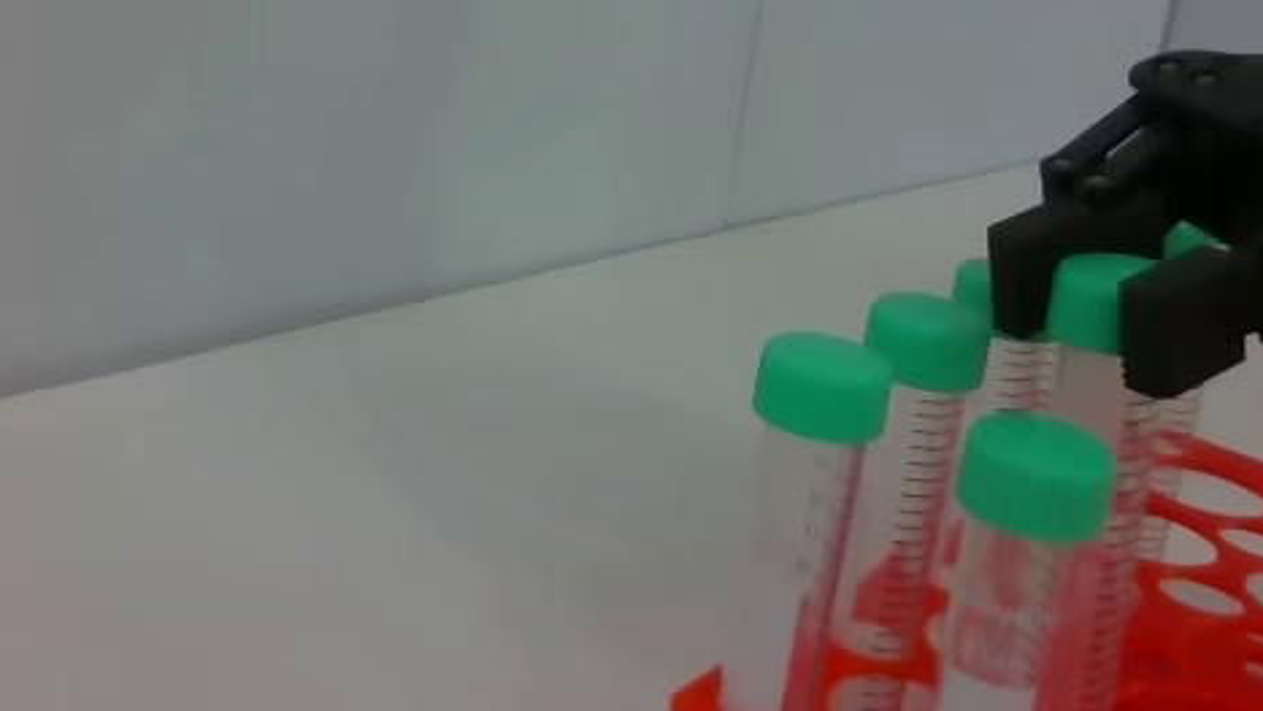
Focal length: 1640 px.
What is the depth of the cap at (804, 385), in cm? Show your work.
Real size ≈ 2.0 cm
Edge pixels: (759, 379), (887, 397)
Apparent size = sqrt((887 - 759)^2 + (397 - 379)^2) = 129 px
Depth = focal length * real size / apparent size = 1640 * 2.0 / 129 = 25.4 cm
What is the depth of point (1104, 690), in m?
0.283
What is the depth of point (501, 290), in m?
0.625
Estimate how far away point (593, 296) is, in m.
0.629
